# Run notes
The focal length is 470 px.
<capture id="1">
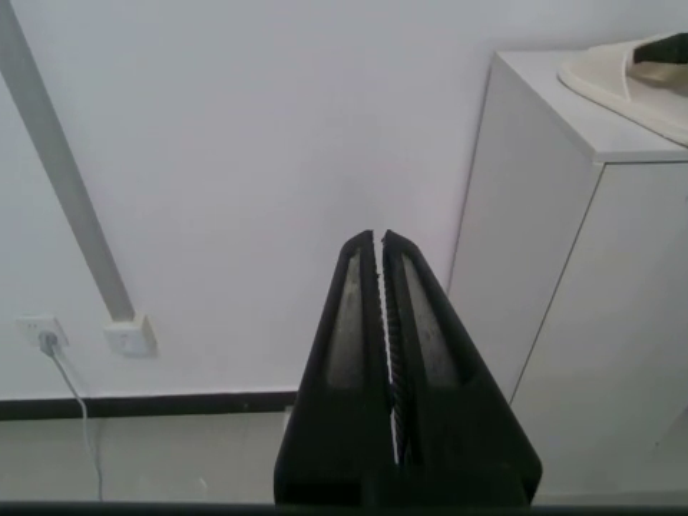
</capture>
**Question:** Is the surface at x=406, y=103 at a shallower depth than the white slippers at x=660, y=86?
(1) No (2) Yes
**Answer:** 1

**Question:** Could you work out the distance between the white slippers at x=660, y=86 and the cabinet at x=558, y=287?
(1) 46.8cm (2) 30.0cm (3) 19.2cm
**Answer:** 3

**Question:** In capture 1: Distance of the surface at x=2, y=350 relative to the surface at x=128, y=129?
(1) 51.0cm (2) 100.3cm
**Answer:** 1

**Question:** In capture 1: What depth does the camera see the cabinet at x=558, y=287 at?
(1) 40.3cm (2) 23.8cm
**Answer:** 1

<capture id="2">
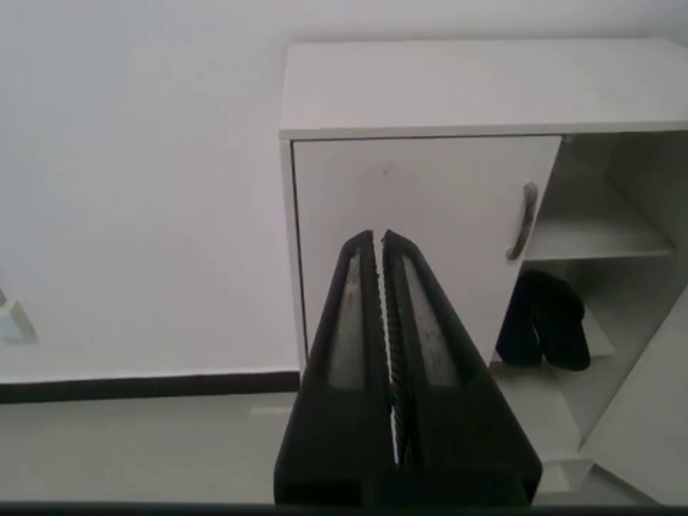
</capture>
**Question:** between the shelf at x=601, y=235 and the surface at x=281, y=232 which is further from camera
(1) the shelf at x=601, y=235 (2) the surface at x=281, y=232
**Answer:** 2

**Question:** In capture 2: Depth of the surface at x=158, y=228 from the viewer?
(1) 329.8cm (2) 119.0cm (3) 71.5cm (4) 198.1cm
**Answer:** 3

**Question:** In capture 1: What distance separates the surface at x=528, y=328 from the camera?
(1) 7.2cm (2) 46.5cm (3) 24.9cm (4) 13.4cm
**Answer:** 2

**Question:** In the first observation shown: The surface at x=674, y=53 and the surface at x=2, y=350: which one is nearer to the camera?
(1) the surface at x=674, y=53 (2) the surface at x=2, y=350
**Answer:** 1

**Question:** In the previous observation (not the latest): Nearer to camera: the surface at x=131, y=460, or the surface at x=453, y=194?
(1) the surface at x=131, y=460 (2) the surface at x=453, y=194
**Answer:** 2

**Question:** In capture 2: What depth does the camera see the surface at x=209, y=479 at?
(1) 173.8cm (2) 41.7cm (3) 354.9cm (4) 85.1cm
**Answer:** 4

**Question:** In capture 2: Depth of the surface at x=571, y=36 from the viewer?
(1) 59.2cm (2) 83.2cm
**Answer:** 1

